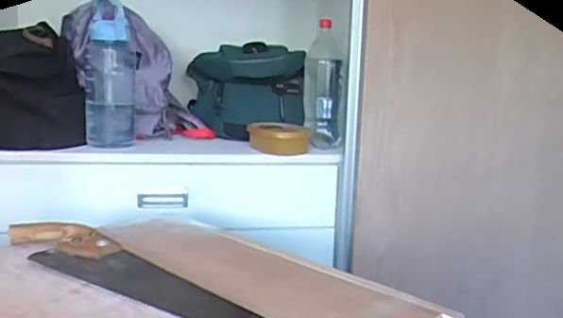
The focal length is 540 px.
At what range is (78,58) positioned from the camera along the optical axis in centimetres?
124.5

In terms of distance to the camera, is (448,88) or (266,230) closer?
(448,88)

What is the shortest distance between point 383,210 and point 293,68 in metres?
0.412

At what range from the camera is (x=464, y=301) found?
1294mm

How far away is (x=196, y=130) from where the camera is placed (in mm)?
1350

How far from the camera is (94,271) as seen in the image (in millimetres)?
700

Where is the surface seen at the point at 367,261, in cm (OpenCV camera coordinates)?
(19.6, 23.3, 121.7)

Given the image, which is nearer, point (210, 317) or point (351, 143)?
point (210, 317)

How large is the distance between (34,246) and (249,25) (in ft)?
3.258

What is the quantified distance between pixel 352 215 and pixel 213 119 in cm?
45.0

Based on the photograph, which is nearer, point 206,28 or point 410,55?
point 410,55

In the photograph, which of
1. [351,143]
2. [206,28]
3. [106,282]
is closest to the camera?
[106,282]

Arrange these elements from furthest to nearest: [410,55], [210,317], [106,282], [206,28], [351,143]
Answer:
[206,28] > [351,143] > [410,55] > [106,282] > [210,317]

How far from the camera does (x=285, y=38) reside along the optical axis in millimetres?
1580

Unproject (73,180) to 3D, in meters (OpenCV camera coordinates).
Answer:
(-0.433, 0.044, 1.115)

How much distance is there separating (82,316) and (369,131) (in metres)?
0.709

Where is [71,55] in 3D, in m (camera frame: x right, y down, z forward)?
(-0.504, -0.248, 1.285)

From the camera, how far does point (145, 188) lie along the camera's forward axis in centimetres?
114.4

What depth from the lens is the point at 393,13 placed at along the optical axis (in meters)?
1.080

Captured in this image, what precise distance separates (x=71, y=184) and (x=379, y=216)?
0.665 metres

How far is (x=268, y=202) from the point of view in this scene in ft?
4.059

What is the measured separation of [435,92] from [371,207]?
0.280m

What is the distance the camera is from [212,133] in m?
1.331
